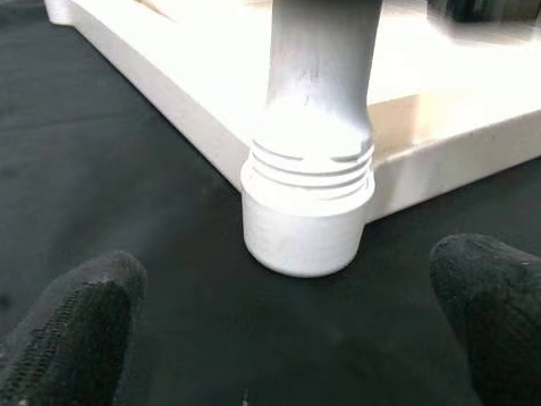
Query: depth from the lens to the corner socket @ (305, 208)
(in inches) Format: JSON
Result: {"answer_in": 6}
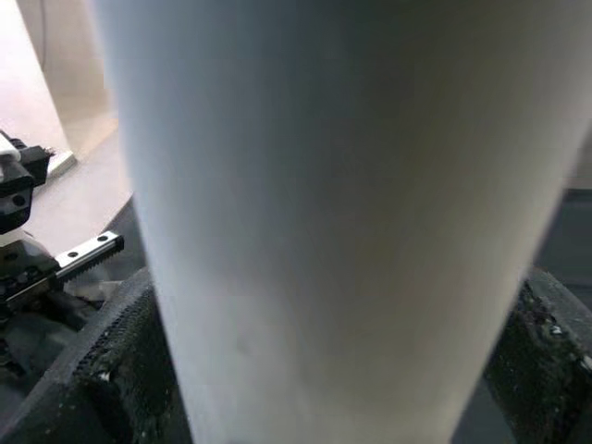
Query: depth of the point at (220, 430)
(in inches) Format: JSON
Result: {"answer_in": 3}
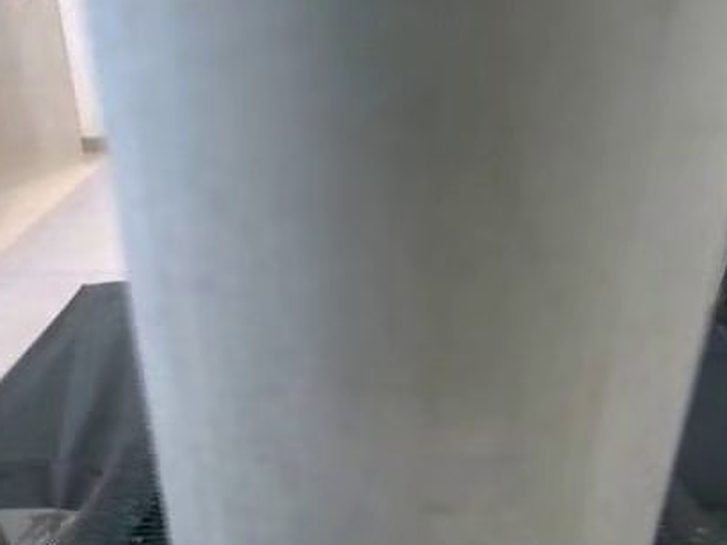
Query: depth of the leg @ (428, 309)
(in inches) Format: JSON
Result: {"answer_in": 2}
